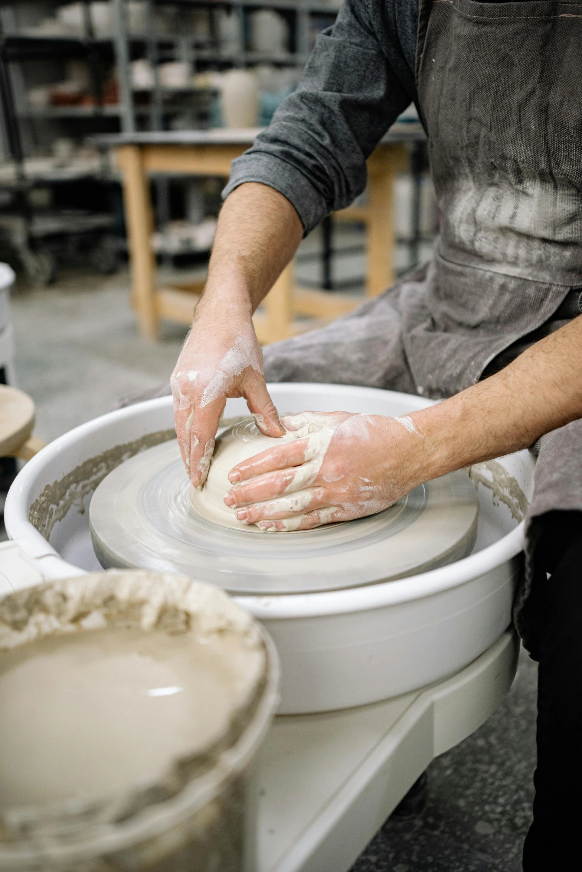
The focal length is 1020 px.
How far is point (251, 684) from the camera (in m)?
0.79
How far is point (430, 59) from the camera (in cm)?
134.9
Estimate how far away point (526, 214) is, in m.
1.31
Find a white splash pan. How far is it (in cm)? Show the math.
Location: (344, 619)
Edge pixels: (22, 475), (510, 619)
Size in pixels = sqrt((510 - 22)**2 + (619 - 475)**2) = 509 px
Real size ~ 50.3 cm
Distance = focal length * real size / size in pixels = 1020 * 50.3 / 509 = 100.8 cm
